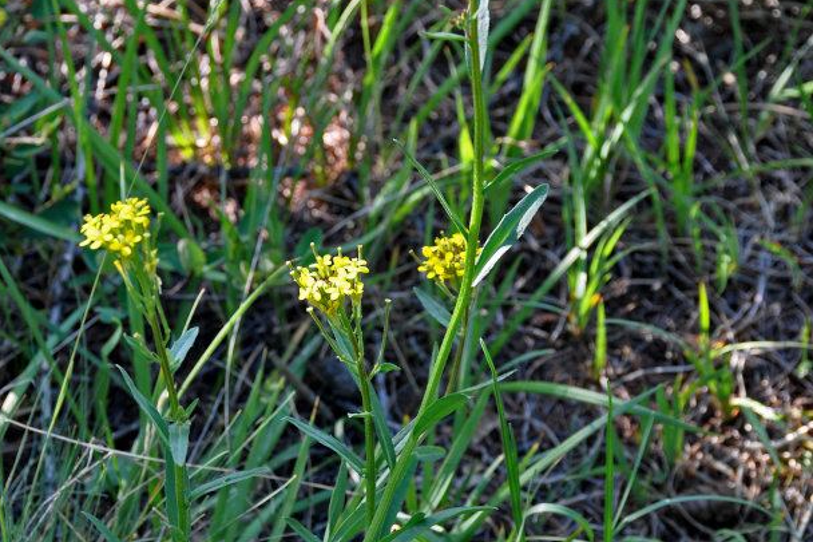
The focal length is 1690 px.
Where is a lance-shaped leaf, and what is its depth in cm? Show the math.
Location: (508, 232)
Edges: (472, 283), (546, 182)
Apparent size = √((546 − 472)² + (283 − 182)²) = 125 px
Real size ≈ 4.5 cm
Distance = focal length × real size ÷ apparent size = 1690 × 4.5 ÷ 125 = 60.8 cm
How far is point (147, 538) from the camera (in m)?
0.77
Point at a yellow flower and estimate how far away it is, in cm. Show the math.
Location: (125, 241)
Edges: (107, 210), (151, 292)
Apparent size = √((151 − 107)² + (292 − 210)²) = 93 px
Real size ≈ 3.1 cm
Distance = focal length × real size ÷ apparent size = 1690 × 3.1 ÷ 93 = 56.3 cm
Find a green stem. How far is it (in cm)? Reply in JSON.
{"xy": [432, 392], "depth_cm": 62.1}
